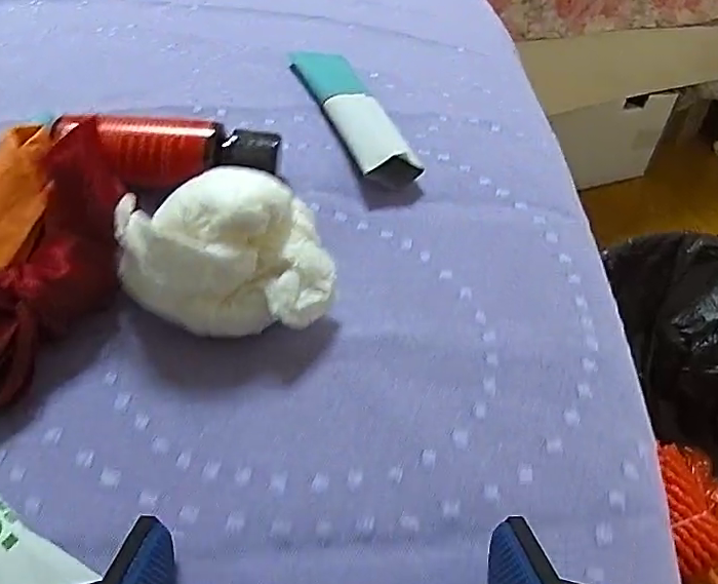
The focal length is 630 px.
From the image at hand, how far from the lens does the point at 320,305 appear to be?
0.481ft

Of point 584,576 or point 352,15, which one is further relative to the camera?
point 352,15

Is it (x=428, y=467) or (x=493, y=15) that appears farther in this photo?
(x=493, y=15)

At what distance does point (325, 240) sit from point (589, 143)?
3.815ft

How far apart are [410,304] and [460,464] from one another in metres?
0.05

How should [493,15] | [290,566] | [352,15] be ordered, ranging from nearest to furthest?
[290,566], [352,15], [493,15]

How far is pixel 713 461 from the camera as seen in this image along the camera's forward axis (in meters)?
0.35

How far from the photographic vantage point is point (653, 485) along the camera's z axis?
0.441ft

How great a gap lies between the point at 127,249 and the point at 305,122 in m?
0.10

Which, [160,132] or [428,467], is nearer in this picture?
[428,467]

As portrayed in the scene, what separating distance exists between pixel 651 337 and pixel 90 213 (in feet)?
1.02

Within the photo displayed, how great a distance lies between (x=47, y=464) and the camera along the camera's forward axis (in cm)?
12.3

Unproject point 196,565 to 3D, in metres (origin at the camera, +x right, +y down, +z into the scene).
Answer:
(-0.032, 0.053, 0.113)

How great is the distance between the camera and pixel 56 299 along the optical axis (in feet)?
0.44

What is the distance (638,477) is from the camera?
13.5 cm

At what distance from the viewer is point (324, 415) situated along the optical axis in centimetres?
13.9

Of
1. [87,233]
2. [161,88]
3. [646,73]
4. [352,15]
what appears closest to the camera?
[87,233]

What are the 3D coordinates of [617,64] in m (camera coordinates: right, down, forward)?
(0.476, -0.431, 1.052)

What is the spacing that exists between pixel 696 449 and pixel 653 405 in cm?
4.5

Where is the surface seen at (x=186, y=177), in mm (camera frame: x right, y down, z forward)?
(-49, -34, 175)

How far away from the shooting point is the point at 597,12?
0.91m

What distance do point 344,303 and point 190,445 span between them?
0.178 feet

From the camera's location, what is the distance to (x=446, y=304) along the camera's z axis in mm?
165
